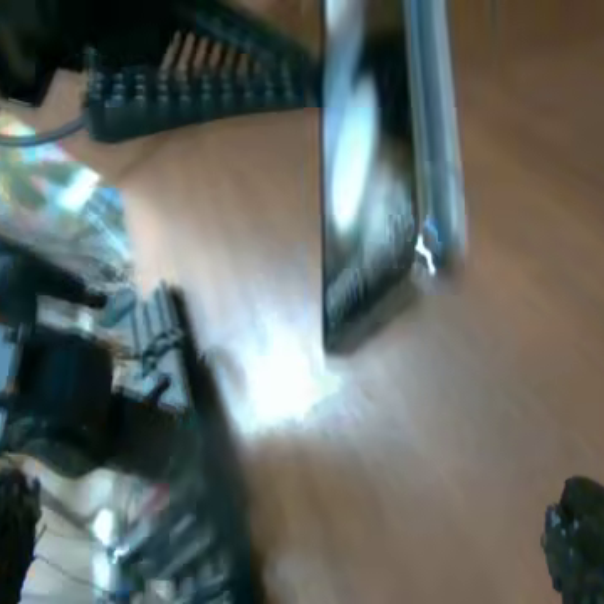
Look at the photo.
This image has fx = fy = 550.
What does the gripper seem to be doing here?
It seems to be moving over a cluttered desk, perhaps to handle the glossy dark slab with a silvery edge, though the exact task isn't clear.
Operator check: the spot at column 378, row 185 left or right of TCP?
right
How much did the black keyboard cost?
The photo can't tell me what the keyboard cost.
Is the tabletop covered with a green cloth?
No, it's bare brown wood.
Self-check: in my camera frame, up or down to aim at the spot at column 378, row 185?
up
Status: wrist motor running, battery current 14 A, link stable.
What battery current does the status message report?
14 A
Going 8 centimetres along the direction the fingers point: short of the spot at column 378, row 185 still? (Y/N)
N
